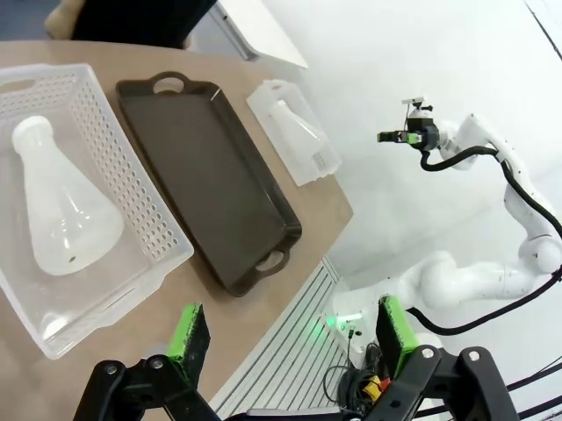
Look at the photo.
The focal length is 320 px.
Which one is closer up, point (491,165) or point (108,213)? Checking point (491,165) against point (108,213), the one with less depth is point (108,213).
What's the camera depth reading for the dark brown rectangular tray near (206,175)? The camera is separated from the dark brown rectangular tray near (206,175) by 545 mm.
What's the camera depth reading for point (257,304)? In camera coordinates, point (257,304) has a depth of 518 mm.
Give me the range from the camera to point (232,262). In this image, the depth of point (232,262) is roughly 509 mm.
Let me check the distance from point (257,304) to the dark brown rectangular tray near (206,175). Point (257,304) and the dark brown rectangular tray near (206,175) are 239 mm apart.
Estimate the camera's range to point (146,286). Point (146,286) appears at a camera distance of 295 mm.
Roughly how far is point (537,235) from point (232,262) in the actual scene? The Euclidean distance from point (537,235) to point (232,262) measures 752 mm.
